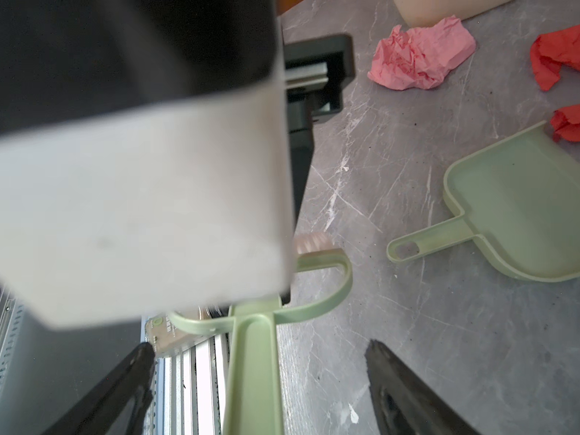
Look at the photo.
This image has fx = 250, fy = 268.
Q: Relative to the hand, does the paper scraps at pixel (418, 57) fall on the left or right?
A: right
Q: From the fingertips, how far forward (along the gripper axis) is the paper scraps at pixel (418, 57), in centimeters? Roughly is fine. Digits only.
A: 30
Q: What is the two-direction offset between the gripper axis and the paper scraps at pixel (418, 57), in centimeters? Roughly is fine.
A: right by 20, up by 11
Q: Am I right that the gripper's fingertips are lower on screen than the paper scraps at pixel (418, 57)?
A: yes
